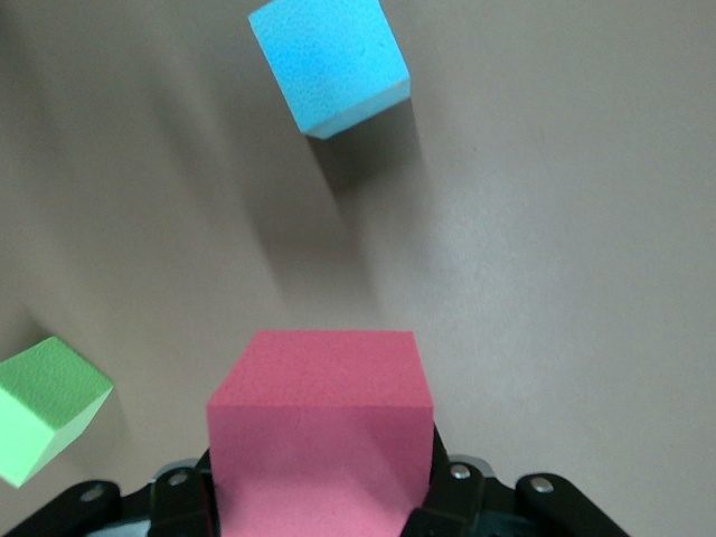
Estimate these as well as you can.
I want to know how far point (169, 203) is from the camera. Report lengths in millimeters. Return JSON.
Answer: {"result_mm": 289}
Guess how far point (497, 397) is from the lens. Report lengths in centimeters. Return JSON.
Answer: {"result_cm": 30.0}
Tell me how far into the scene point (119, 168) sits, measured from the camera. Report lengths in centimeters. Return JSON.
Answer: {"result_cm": 28.7}
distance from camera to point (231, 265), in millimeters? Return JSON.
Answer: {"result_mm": 296}
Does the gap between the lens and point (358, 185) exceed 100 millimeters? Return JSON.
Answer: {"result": true}
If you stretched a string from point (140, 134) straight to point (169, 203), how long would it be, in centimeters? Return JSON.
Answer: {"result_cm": 4.7}
